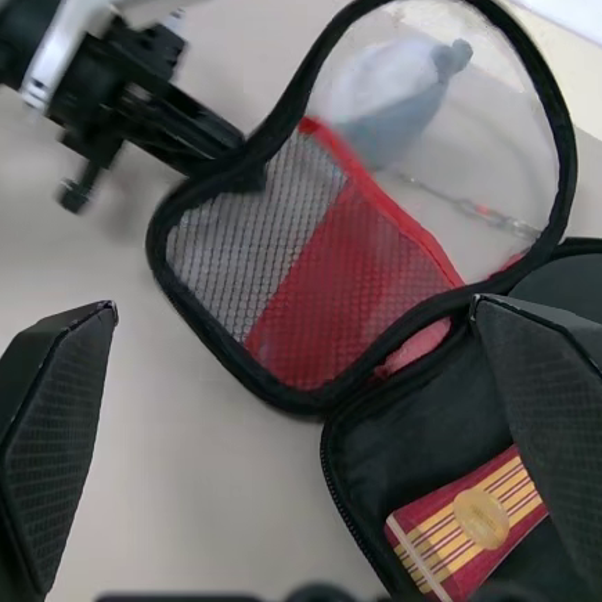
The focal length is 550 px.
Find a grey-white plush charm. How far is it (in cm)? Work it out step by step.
Position in the image: (399, 89)
Edge pixels: (357, 53), (433, 118)
Span in pixels = sqrt((433 - 357)^2 + (118 - 53)^2) = 100 px
Actual span ≈ 5.7 cm
Depth = focal length * actual span / span in pixels = 550 * 5.7 / 100 = 31.4 cm
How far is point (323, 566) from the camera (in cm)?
19.3
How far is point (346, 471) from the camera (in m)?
0.209
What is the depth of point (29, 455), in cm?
6.7
